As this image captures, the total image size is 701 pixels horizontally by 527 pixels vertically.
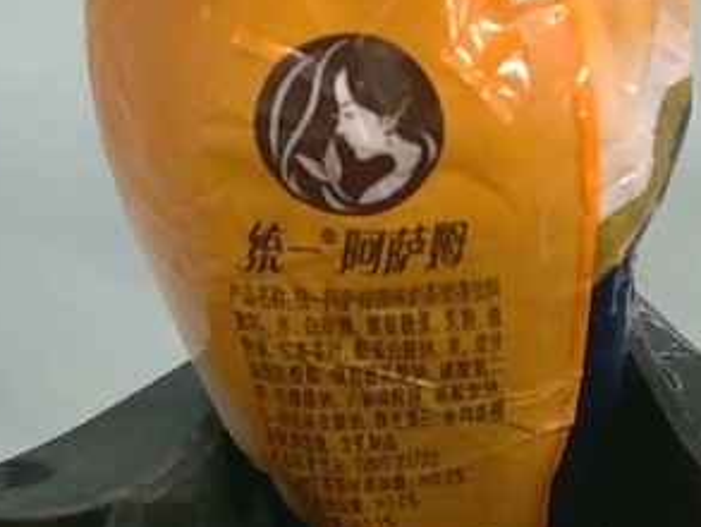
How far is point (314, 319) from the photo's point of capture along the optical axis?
83 millimetres

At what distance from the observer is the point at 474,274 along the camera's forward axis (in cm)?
7.9

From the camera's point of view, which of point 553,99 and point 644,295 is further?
point 644,295

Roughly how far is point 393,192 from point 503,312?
0.050ft

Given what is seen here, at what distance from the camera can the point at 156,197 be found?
8.2 centimetres

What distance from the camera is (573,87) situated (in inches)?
2.88

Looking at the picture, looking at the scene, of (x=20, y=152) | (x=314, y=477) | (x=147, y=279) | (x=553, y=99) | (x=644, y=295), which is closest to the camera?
(x=553, y=99)

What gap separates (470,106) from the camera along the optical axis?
0.235 feet

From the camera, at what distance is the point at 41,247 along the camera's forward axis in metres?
0.519

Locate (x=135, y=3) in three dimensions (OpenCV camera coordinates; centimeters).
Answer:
(-1.8, -2.1, 7.8)

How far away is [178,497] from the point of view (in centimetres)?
8.0

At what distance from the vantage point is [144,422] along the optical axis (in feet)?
0.308

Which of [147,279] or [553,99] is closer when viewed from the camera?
[553,99]

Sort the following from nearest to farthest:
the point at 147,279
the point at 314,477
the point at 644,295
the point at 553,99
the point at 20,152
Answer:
1. the point at 553,99
2. the point at 314,477
3. the point at 644,295
4. the point at 147,279
5. the point at 20,152

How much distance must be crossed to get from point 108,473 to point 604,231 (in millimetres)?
46

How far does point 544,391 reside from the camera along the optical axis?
8.7 centimetres

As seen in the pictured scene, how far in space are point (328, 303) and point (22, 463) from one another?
3.0 cm

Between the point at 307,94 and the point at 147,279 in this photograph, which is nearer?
the point at 307,94

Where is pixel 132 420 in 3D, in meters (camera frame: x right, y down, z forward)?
(-0.021, 0.015, 0.095)

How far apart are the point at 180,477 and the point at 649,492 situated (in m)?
0.050

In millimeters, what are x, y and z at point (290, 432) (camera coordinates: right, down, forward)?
(-5, 16, 90)

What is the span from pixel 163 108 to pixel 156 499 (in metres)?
0.031

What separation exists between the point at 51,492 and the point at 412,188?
0.035 m
